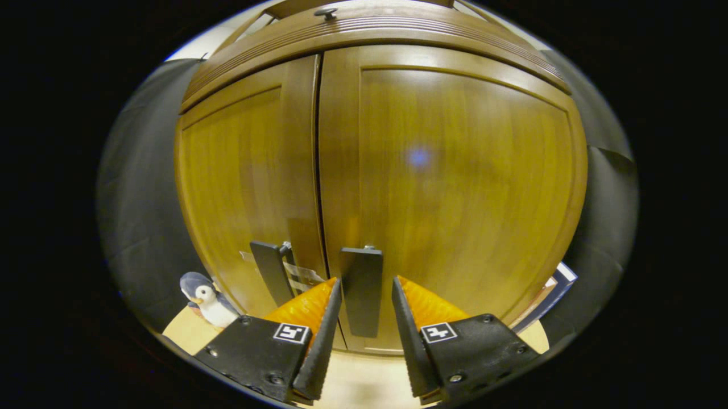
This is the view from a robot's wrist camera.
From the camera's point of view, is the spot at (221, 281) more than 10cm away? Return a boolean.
true
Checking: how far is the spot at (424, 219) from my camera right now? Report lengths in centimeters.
roughly 13.5cm
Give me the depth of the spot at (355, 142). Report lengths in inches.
roughly 4.8in
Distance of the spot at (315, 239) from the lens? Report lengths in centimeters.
roughly 16.0cm
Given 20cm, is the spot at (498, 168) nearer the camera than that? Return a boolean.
true
